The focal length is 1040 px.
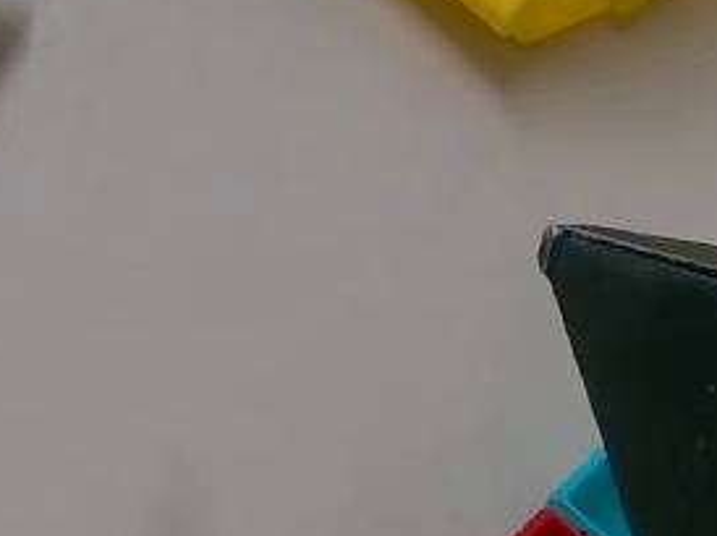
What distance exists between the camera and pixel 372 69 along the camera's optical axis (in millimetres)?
305

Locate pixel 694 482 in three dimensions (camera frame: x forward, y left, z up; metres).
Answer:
(0.084, -0.024, -0.016)

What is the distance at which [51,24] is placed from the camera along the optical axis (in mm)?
307

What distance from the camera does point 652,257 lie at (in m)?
0.091

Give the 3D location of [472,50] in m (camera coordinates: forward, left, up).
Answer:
(0.315, -0.033, 0.065)

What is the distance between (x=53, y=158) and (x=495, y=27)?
0.421 feet

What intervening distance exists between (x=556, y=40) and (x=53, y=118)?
152 millimetres

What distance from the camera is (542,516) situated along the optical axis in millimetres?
187

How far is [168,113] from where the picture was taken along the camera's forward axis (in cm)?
28.8

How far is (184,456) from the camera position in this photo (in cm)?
22.2

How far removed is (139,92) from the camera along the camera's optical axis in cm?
29.1

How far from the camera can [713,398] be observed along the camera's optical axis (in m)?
0.081

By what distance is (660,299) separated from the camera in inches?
3.48

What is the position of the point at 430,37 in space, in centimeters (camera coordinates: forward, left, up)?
(31.7, -2.1, 7.0)
